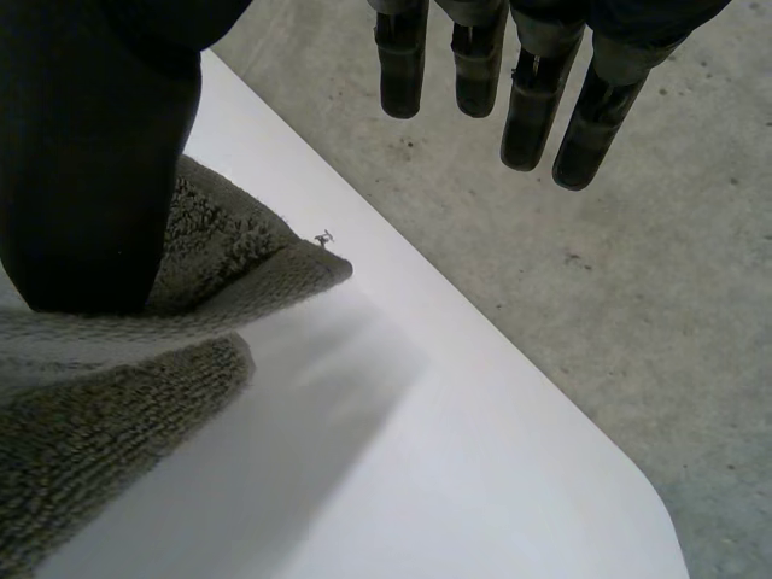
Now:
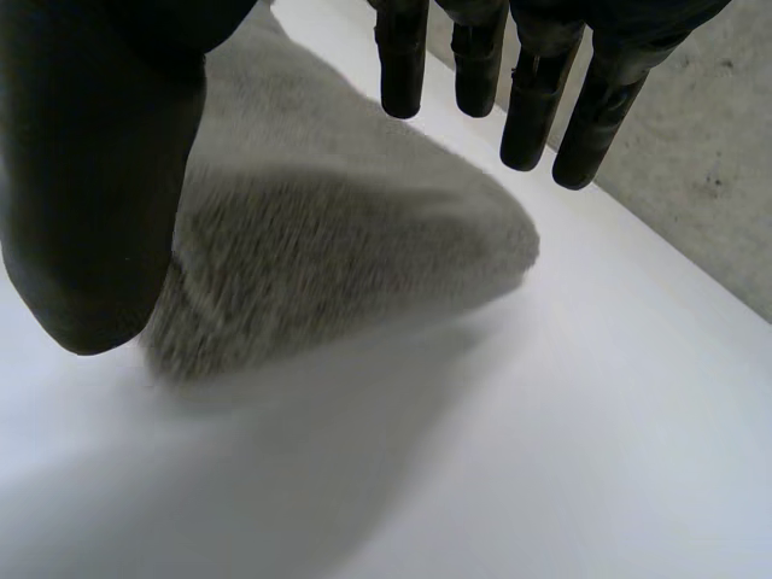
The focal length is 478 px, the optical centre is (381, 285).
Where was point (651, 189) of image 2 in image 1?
[355, 149]
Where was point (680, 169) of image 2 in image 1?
[379, 129]
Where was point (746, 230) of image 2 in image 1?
[434, 194]
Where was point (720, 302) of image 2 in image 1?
[408, 265]
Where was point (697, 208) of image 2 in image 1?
[395, 170]
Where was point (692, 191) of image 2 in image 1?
[390, 152]
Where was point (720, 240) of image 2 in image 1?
[415, 204]
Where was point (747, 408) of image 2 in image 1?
[392, 368]
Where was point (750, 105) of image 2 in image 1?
[433, 67]
